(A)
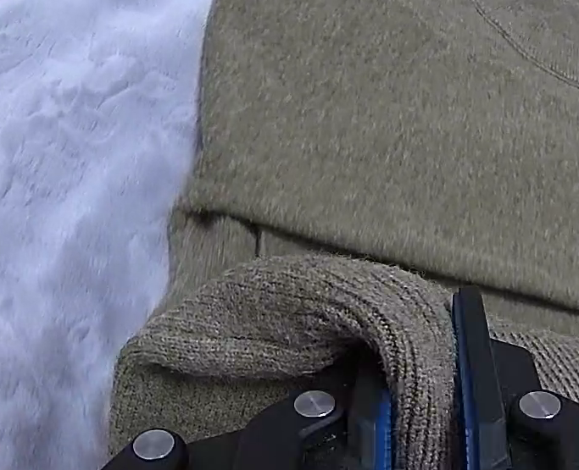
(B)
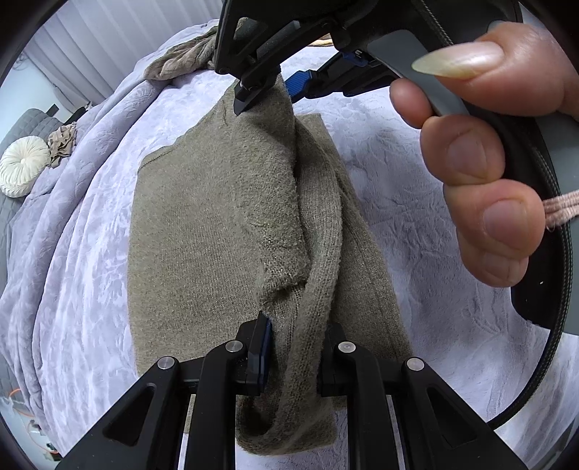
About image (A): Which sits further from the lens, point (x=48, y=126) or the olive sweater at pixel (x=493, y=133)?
The olive sweater at pixel (x=493, y=133), it's more distant.

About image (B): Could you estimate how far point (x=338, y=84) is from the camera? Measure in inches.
Depth: 4.5 in.

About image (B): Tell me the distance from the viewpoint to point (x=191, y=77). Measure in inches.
About 14.3 in.

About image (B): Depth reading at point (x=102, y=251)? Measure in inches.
The camera is 9.4 in from point (x=102, y=251).

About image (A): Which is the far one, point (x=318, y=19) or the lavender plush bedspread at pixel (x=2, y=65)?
It's point (x=318, y=19).

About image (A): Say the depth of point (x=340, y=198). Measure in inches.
Depth: 8.1 in.

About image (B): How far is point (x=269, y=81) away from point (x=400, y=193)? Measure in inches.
About 5.3 in apart.

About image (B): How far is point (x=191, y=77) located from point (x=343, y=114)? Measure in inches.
~16.1 in

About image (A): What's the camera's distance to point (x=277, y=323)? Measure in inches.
About 4.8 in from the camera.

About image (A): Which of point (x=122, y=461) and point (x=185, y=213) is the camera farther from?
Point (x=185, y=213), it's more distant.

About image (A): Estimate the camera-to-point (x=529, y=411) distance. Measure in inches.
I'd estimate 3.0 in.

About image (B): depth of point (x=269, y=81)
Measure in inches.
Point (x=269, y=81) sits about 4.1 in away.

